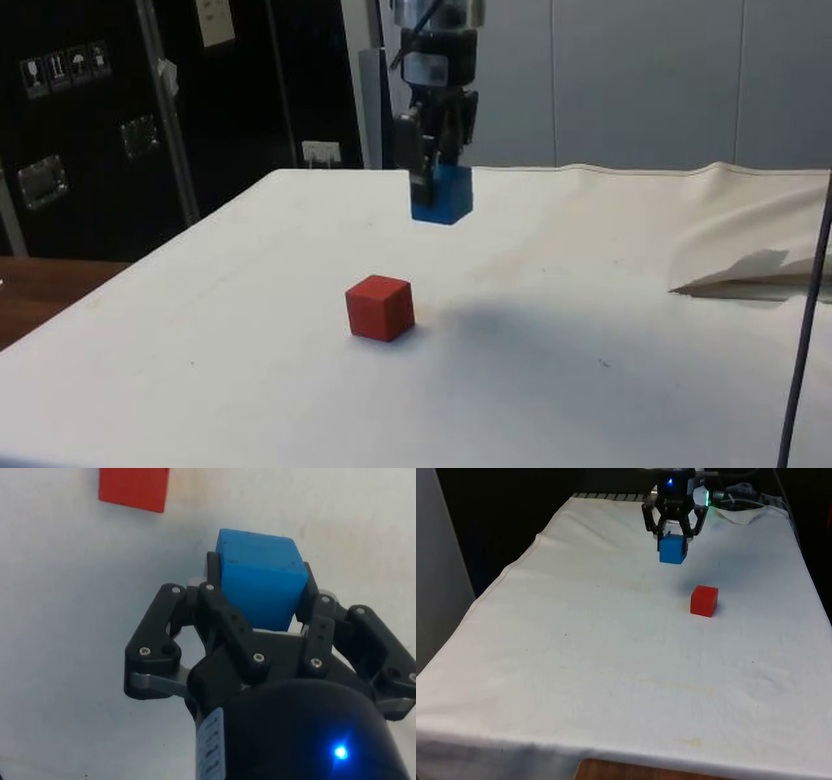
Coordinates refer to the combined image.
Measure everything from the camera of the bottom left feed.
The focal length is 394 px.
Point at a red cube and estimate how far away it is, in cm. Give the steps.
Location: (134, 487)
Opposite edges: (98, 490), (166, 490)
Apparent size = 166 - 98 = 68 px
True size ≈ 4.9 cm
Distance from the camera = focal length · true size / apparent size = 394 · 4.9 / 68 = 28.4 cm
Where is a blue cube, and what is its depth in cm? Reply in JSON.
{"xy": [260, 575], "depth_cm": 20.7}
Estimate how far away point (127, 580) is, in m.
0.390
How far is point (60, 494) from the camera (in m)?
0.341
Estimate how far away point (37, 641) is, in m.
0.430
